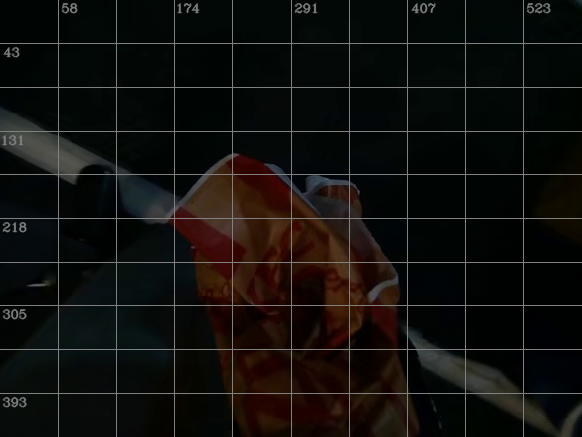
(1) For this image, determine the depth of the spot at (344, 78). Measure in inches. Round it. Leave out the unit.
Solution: 23
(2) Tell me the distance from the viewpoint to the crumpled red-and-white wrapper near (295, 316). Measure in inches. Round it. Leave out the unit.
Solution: 3
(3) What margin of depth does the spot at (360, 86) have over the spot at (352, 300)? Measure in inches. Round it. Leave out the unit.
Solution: 21
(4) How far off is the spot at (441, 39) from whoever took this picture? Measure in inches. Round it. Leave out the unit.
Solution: 23
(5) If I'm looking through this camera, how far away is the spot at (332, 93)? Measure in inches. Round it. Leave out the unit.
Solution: 23
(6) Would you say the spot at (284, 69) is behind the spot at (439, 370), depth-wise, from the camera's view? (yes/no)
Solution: no
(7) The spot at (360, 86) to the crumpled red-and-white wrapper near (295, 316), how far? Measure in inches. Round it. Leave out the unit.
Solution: 23
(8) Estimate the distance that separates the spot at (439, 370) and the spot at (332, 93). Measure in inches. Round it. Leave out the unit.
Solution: 21
